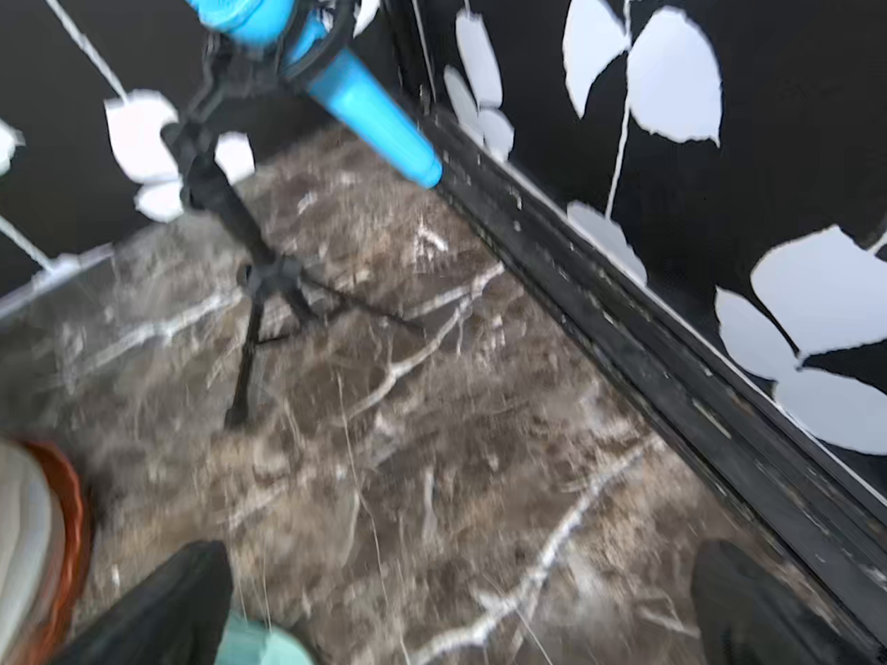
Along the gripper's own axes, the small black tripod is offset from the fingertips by 11.3cm to the left, 7.1cm up and 21.1cm forward.
